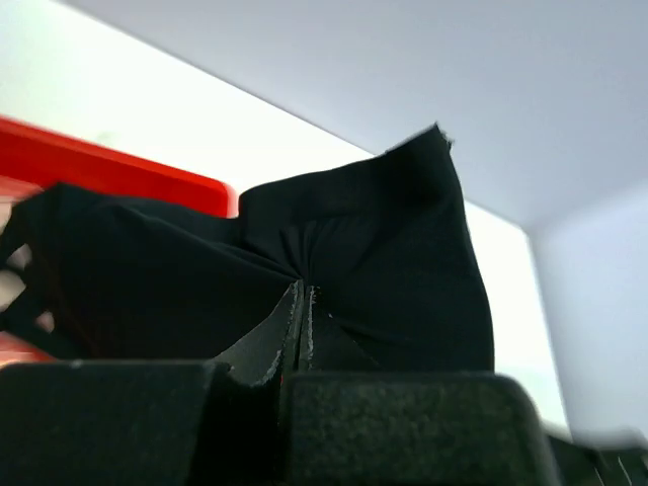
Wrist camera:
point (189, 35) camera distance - 531 millimeters.
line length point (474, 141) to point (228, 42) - 417 millimeters.
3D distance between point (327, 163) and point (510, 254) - 470 millimeters.
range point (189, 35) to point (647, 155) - 753 millimeters.
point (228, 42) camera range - 536 millimeters.
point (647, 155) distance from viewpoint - 664 millimeters.
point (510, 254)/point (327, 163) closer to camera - Point (327, 163).
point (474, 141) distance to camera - 664 millimeters.
